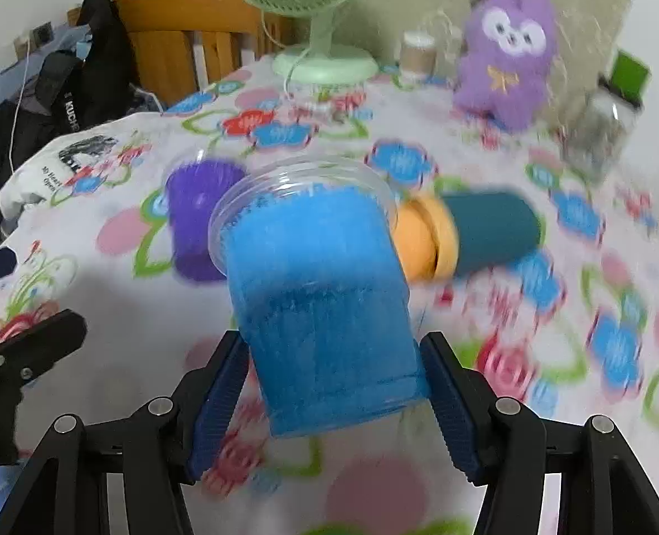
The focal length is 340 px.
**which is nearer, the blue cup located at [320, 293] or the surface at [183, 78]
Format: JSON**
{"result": "blue cup located at [320, 293]"}

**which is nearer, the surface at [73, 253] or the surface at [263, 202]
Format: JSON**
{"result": "surface at [263, 202]"}

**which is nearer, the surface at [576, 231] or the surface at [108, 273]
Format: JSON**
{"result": "surface at [108, 273]"}

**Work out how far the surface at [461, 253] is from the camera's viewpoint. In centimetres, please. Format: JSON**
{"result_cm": 21.6}

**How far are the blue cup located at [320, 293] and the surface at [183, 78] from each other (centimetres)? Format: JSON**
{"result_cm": 90.1}

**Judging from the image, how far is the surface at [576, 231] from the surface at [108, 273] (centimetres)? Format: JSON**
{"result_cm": 45.4}

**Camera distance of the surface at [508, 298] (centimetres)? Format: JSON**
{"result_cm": 24.6}

